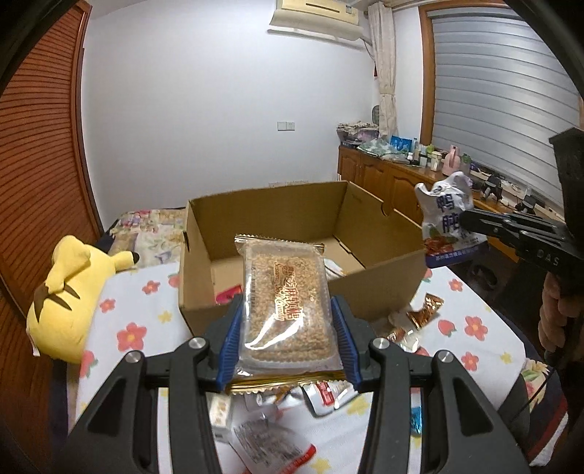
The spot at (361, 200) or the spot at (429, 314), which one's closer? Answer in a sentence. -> The spot at (429, 314) is nearer the lens.
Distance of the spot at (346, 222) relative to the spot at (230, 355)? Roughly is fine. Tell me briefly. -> Just about 16 in.
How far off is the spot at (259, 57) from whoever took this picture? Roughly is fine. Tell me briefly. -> About 58 in.
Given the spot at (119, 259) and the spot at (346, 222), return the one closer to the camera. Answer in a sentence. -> It's the spot at (346, 222).
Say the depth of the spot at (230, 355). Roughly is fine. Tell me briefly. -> 3 in.
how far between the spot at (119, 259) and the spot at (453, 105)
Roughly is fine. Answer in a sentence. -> My estimate is 91 in.
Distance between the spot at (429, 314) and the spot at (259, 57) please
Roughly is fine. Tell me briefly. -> 85 in
